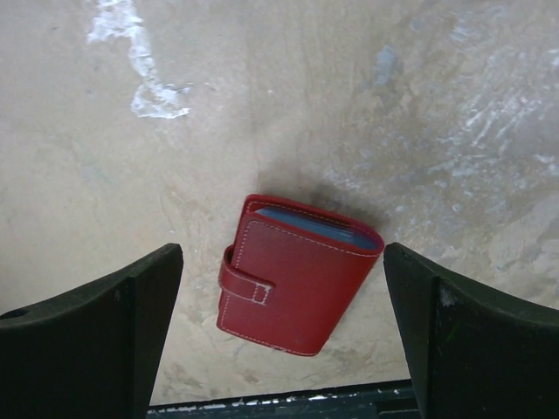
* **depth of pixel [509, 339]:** 2.6 inches
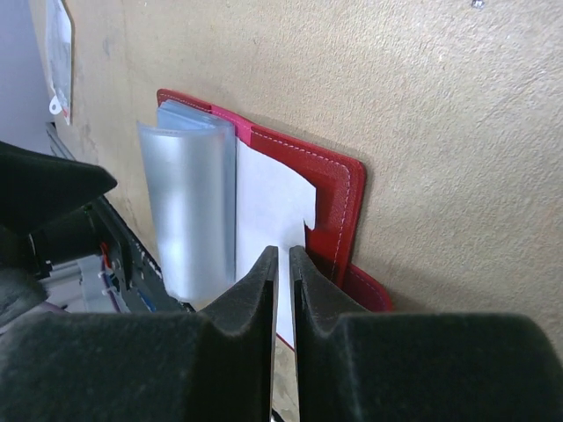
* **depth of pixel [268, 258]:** 4.9 inches
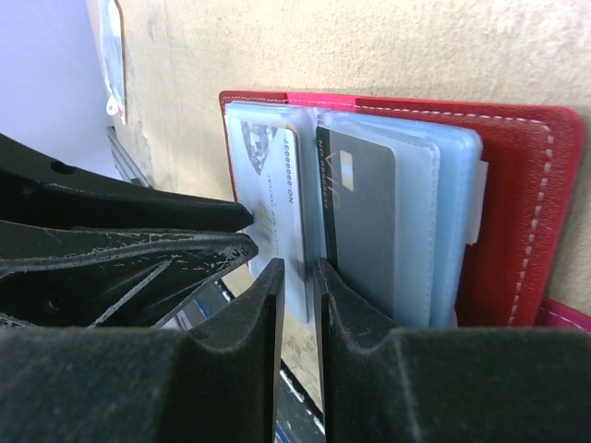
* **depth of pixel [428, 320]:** 3.7 inches
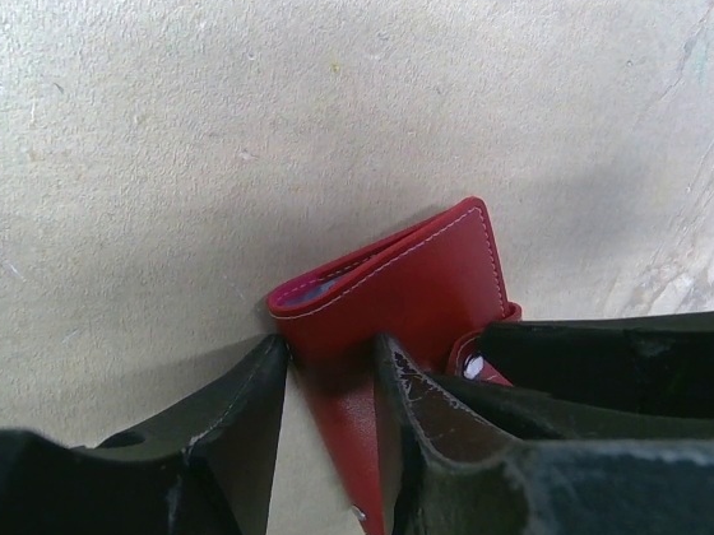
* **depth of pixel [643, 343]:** 4.8 inches
